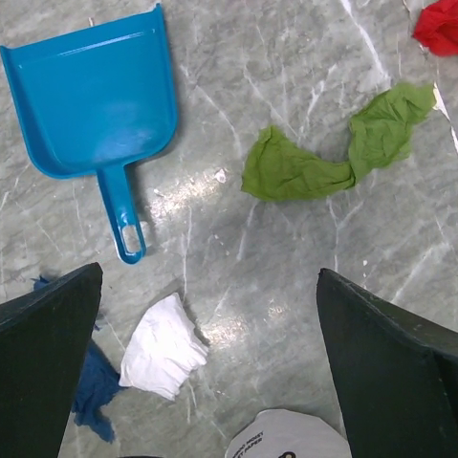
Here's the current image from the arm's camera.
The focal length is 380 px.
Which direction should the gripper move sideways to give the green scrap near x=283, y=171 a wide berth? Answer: left
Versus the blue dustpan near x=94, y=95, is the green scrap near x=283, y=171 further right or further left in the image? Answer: right
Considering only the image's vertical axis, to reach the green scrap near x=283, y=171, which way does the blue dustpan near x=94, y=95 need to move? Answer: down
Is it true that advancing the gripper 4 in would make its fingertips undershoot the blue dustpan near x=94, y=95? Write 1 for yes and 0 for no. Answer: 1
